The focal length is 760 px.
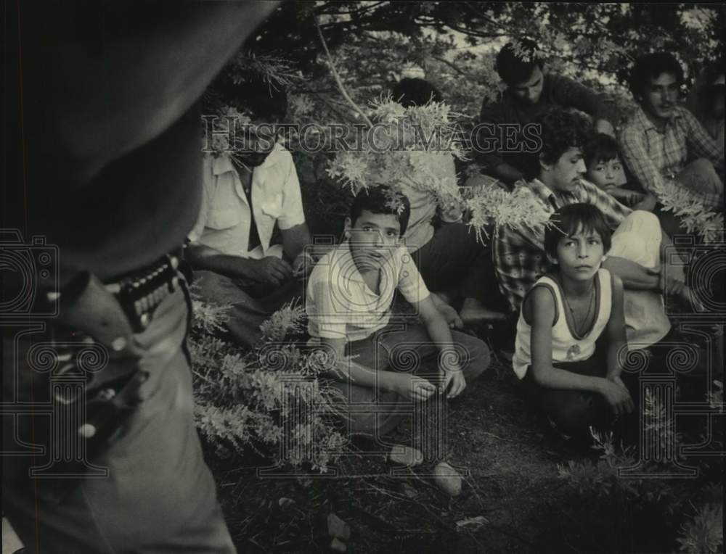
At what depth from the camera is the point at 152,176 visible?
1834mm

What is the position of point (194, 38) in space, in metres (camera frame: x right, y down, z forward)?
(-0.36, -0.52, 1.65)

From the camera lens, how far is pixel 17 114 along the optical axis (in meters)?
1.94

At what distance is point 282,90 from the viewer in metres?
2.48

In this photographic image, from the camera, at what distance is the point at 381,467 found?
2457mm

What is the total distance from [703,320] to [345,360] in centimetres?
124

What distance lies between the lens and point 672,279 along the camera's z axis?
260cm

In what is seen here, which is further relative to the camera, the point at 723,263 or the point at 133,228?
the point at 723,263

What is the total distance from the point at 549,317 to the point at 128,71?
1549 mm

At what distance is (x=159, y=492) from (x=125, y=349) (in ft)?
1.21

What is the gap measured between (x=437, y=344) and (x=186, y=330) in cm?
85

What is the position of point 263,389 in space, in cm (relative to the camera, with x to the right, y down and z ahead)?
(-32, 36, 245)

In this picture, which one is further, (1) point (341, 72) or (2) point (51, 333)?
(1) point (341, 72)

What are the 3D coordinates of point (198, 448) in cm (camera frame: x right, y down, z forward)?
(-47, 49, 217)

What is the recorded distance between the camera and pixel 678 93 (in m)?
2.63

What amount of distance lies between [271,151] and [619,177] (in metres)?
1.18

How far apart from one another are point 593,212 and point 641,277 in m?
0.28

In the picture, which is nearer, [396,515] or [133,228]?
[133,228]

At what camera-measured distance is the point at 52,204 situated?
6.16ft

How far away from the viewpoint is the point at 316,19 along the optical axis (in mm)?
2531

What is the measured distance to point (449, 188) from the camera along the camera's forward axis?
249 centimetres
